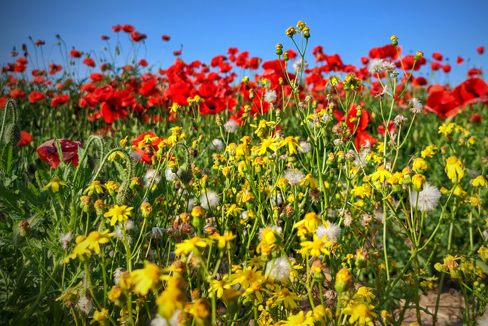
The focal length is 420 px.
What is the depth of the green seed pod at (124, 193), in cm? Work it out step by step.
Edges: (127, 180), (127, 206)
Real size ≈ 3.3 cm
Size in the image = 206 - 180 = 26 px
Distance = focal length * real size / size in the image = 420 * 3.3 / 26 = 53.3 cm
